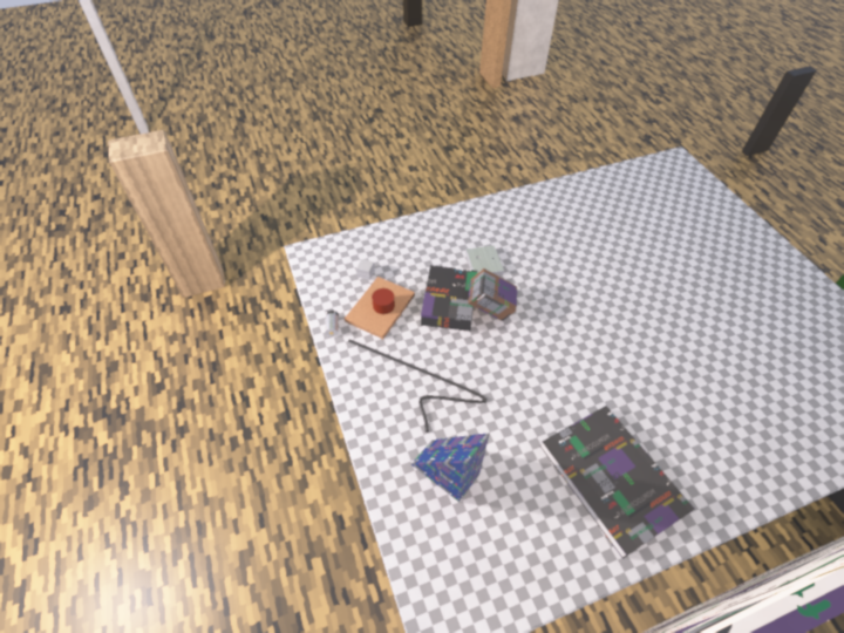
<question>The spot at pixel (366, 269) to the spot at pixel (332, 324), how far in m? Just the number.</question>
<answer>0.158</answer>
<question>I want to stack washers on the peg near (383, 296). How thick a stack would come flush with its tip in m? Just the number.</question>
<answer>0.030</answer>
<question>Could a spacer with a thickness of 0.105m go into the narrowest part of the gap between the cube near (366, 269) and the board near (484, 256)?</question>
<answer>yes</answer>
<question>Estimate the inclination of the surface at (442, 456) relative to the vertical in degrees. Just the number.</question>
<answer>32</answer>
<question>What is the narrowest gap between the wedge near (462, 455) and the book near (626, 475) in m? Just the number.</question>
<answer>0.123</answer>
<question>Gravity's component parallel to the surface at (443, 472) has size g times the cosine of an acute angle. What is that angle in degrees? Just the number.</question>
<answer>0</answer>
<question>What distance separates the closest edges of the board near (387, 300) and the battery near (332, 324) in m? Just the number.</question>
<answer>0.011</answer>
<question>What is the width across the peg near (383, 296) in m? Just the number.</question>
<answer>0.047</answer>
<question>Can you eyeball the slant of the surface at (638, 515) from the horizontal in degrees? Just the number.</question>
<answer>0</answer>
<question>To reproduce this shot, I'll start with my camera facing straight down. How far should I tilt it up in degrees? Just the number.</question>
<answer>38</answer>
